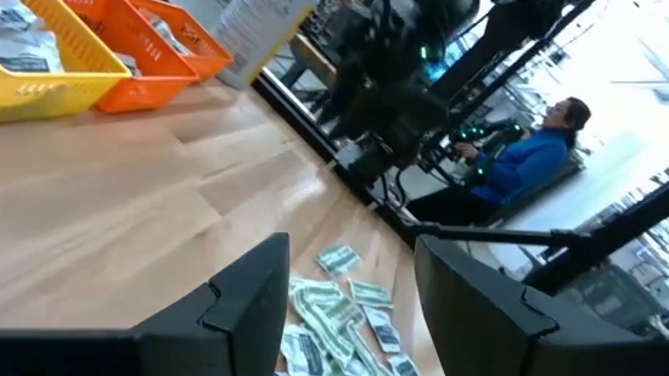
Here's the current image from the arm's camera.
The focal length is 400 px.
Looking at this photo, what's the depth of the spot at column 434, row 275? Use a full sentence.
Seen from the camera, the spot at column 434, row 275 lies at a depth of 89mm.

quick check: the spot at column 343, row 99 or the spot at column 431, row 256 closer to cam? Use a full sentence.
The nearer to the camera, of the spot at column 343, row 99 and the spot at column 431, row 256, is the spot at column 431, row 256.

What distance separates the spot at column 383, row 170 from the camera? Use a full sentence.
From the viewpoint of this photo, the spot at column 383, row 170 is 742mm away.

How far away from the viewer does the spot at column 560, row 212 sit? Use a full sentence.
In camera coordinates, the spot at column 560, row 212 has a depth of 4298mm.

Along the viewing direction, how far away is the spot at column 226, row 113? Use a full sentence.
From the viewpoint of this photo, the spot at column 226, row 113 is 570mm away.

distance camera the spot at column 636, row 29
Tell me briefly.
The spot at column 636, row 29 sits 4066mm from the camera.

